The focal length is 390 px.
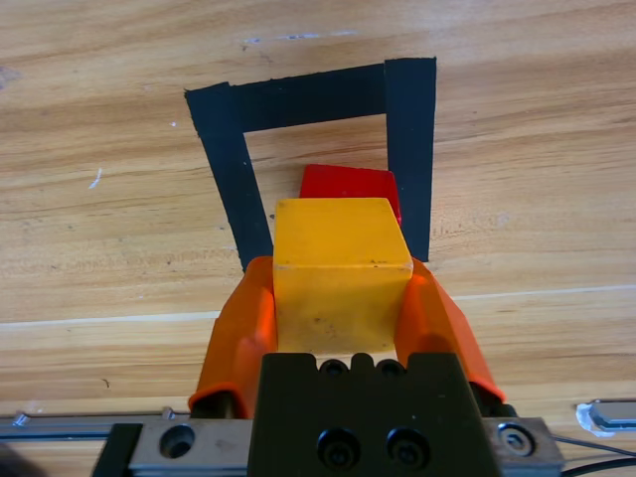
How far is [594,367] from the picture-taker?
0.841 ft

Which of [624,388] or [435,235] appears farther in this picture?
[624,388]

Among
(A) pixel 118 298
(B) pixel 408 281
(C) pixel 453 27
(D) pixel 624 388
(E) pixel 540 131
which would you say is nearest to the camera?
(B) pixel 408 281

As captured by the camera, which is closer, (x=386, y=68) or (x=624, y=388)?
(x=386, y=68)

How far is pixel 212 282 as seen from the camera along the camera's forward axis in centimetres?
22.8

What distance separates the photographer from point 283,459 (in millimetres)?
63

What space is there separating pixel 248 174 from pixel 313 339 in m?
0.088

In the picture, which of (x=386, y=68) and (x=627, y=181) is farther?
(x=627, y=181)

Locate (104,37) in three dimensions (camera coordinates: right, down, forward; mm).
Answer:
(-83, -82, 151)

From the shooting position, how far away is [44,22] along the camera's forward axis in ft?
0.489

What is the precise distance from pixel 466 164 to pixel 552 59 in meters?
0.050

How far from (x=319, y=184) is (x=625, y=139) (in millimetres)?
131

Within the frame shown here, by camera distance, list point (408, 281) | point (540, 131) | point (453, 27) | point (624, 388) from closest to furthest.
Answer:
point (408, 281) → point (453, 27) → point (540, 131) → point (624, 388)

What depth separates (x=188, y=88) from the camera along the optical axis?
161 mm

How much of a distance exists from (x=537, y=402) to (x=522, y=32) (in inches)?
10.07

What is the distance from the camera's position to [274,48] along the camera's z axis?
15.0 cm

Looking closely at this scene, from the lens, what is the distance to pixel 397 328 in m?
0.131

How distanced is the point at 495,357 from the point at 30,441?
1.265 ft

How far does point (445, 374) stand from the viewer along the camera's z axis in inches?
3.08

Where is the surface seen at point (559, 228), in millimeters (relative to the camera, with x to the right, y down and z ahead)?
(120, -9, 192)

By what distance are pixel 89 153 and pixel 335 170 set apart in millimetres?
116

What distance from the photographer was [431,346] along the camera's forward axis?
0.099 metres

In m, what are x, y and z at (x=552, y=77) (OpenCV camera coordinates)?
(0.092, -0.066, 0.150)
